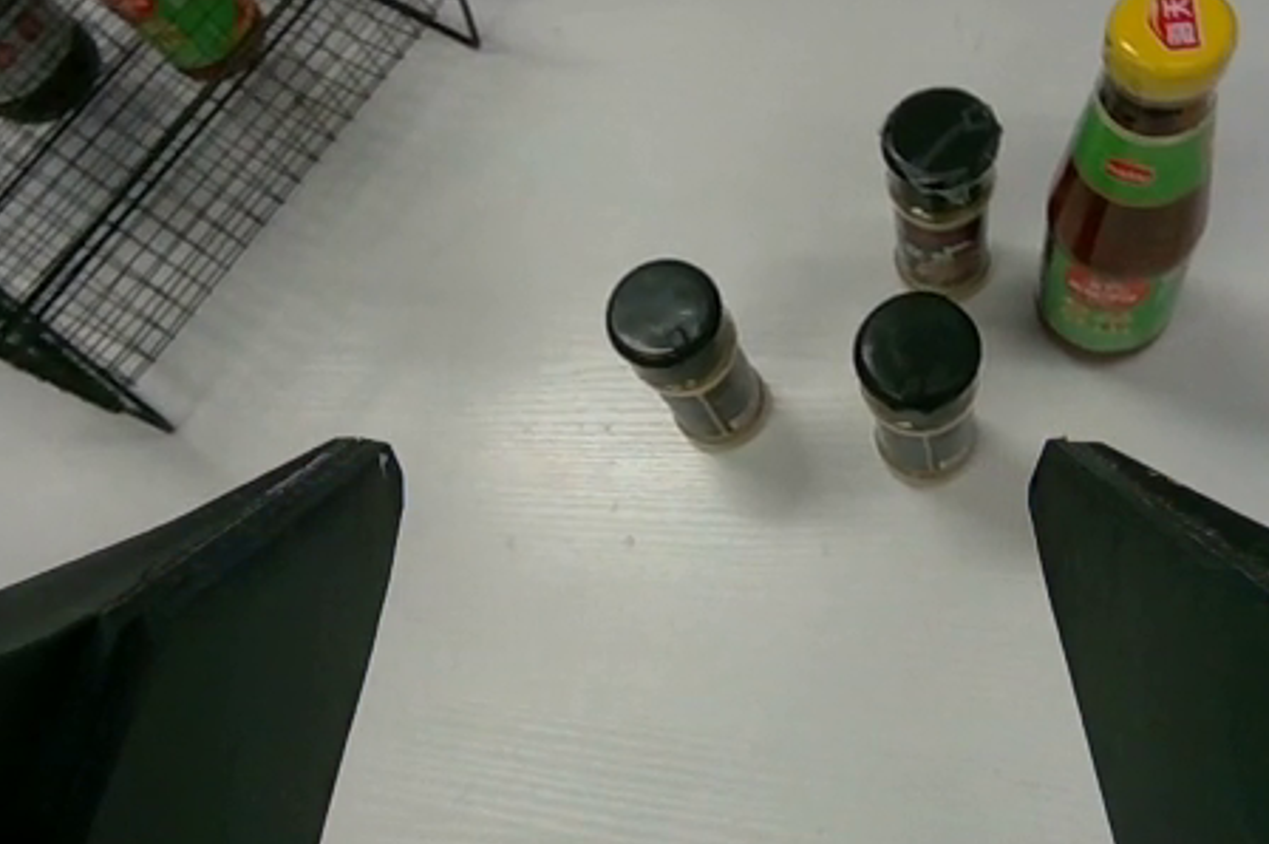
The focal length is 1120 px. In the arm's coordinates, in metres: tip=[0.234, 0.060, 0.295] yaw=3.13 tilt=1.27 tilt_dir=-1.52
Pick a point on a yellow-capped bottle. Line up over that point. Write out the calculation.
Yellow-capped bottle: pixel (1131, 196)
Spot straight below the gripper: (878, 672)
Offset right in the picture ≈ 0.093 m
Offset up in the picture ≈ 0.125 m
Picture right, in the arm's axes = (cos(yaw), sin(yaw)) = (cos(3.13), sin(3.13)) = (-1.000, 0.012)
Picture up, in the arm's axes = (-sin(yaw), cos(yaw)) = (-0.012, -1.000)
Move = offset right × picture right + offset up × picture up = 0.093 × (-1.000, 0.012) + 0.125 × (-0.012, -1.000) = (-0.095, -0.124) m
New position = tip + move = (0.234, 0.060) + (-0.095, -0.124) = (0.139, -0.064) m
Distance to move = √((-0.095)² + (-0.124)²) = 0.156 m
Lined up before moving (within 0.02 m)? 0.156 ≥ 0.02, so no
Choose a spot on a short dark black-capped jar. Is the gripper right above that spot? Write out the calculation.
Short dark black-capped jar: pixel (672, 327)
Spot straight below the gripper: (878, 672)
Offset right in the picture ≈ -0.055 m
Offset up in the picture ≈ 0.103 m
Picture right, in the arm's axes = (cos(yaw), sin(yaw)) = (cos(3.13), sin(3.13)) = (-1.000, 0.012)
Picture up, in the arm's axes = (-sin(yaw), cos(yaw)) = (-0.012, -1.000)
Move = offset right × picture right + offset up × picture up = -0.055 × (-1.000, 0.012) + 0.103 × (-0.012, -1.000) = (0.054, -0.104) m
New position = tip + move = (0.234, 0.060) + (0.054, -0.104) = (0.288, -0.044) m
Distance to move = √(0.054² + (-0.104)²) = 0.117 m
Lined up (within 0.02 m)? 0.117 ≥ 0.02, so no
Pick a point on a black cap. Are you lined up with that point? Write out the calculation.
Black cap: pixel (919, 355)
Spot straight below the gripper: (878, 672)
Offset right in the picture ≈ 0.026 m
Offset up in the picture ≈ 0.087 m
Picture right, in the arm's axes = (cos(yaw), sin(yaw)) = (cos(3.13), sin(3.13)) = (-1.000, 0.012)
Picture up, in the arm's axes = (-sin(yaw), cos(yaw)) = (-0.012, -1.000)
Move = offset right × picture right + offset up × picture up = 0.026 × (-1.000, 0.012) + 0.087 × (-0.012, -1.000) = (-0.027, -0.087) m
New position = tip + move = (0.234, 0.060) + (-0.027, -0.087) = (0.207, -0.027) m
Distance to move = √((-0.027)² + (-0.087)²) = 0.091 m
Lined up (within 0.02 m)? 0.091 ≥ 0.02, so no
